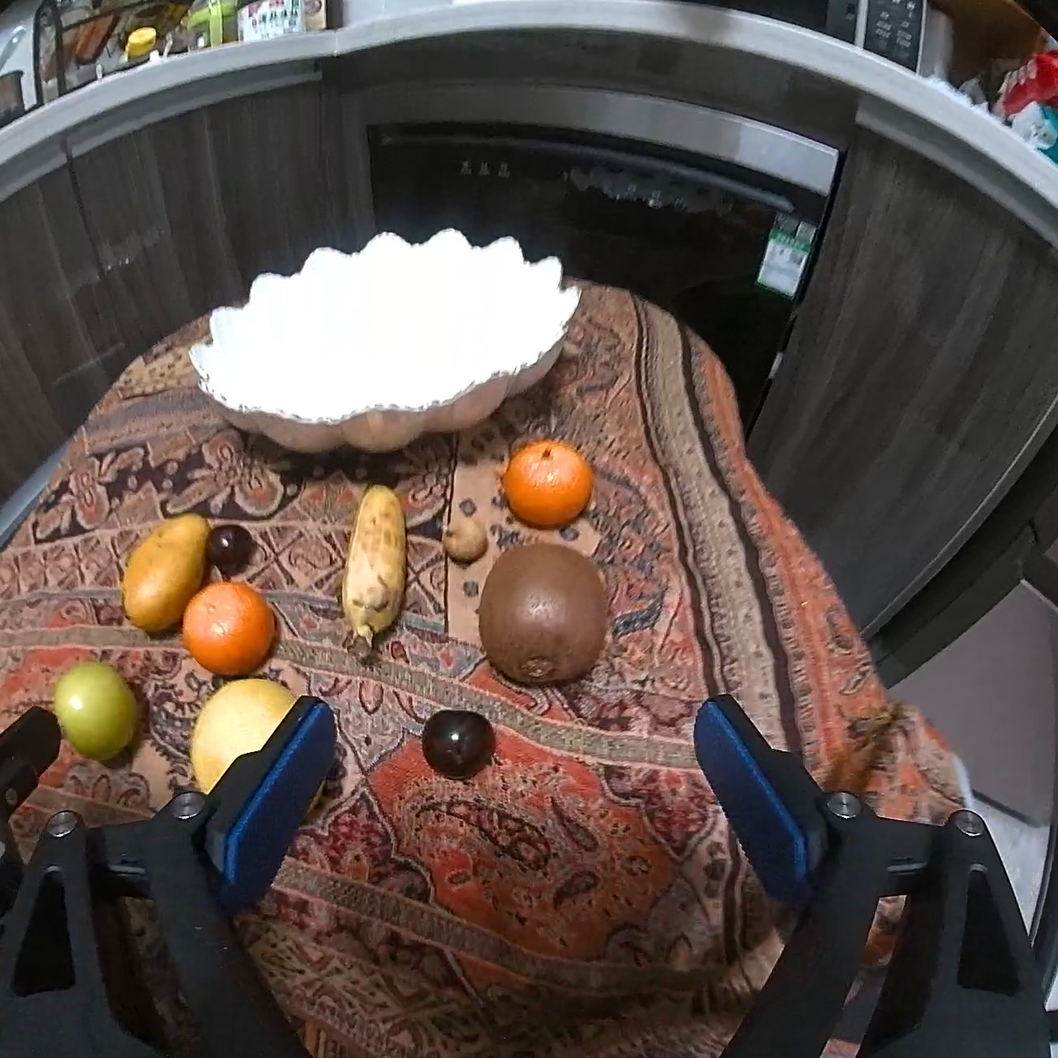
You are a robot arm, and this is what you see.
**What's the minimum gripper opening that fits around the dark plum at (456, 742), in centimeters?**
3.0cm

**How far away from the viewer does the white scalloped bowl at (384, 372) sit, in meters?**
0.361m

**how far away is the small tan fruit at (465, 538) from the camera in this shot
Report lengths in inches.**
10.0in

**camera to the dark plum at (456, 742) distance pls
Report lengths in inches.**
7.4in

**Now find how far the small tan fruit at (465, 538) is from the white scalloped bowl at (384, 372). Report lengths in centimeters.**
18.7cm

